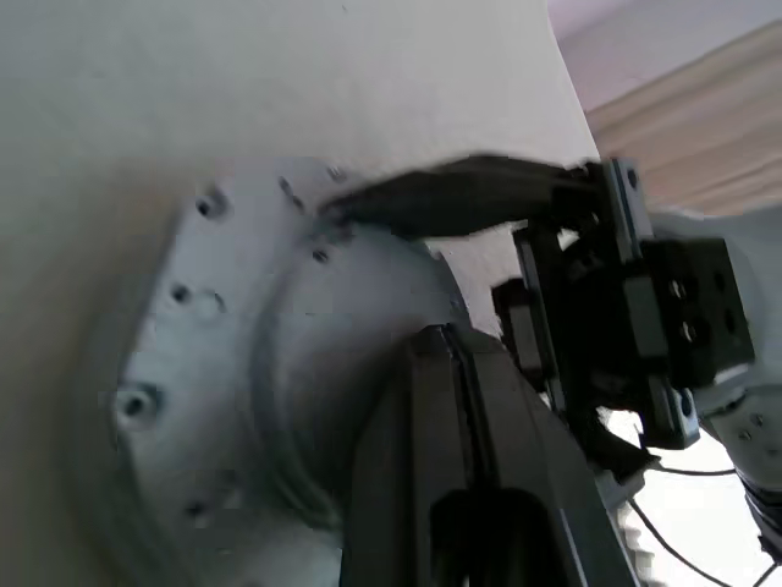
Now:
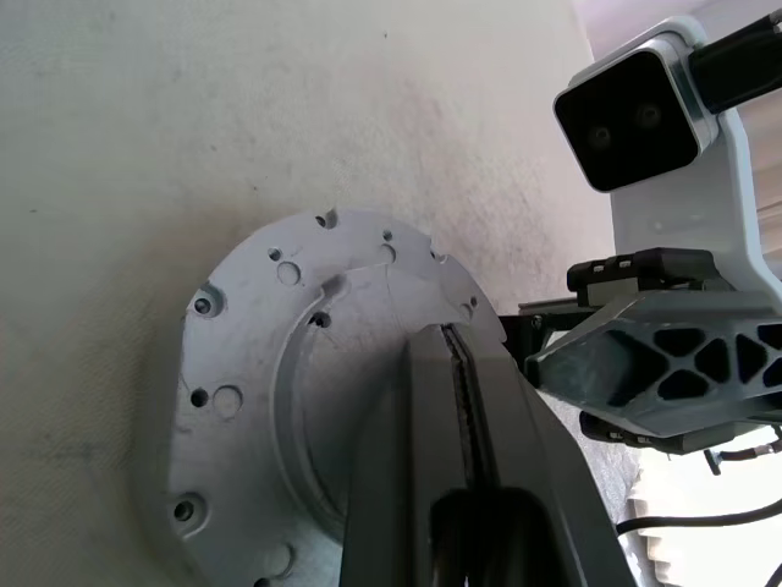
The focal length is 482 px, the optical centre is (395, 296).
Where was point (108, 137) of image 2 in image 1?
out of view
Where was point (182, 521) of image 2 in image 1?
on the gripper
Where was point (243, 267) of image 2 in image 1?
moved
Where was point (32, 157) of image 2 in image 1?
out of view
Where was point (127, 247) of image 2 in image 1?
out of view
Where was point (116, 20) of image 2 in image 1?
out of view
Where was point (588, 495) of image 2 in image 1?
on the gripper
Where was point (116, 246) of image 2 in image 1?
out of view
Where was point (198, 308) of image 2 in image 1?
on the gripper
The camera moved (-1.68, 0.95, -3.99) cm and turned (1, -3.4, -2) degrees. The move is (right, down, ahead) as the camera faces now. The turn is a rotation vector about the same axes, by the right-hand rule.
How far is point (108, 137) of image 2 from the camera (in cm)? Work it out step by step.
Match in image 1: out of view, so can't triangulate
Depth ≈ 10.6 cm
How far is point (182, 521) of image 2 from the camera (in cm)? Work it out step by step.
Match in image 1: it moves with the camera, so can't triangulate
Depth ≈ 7.7 cm
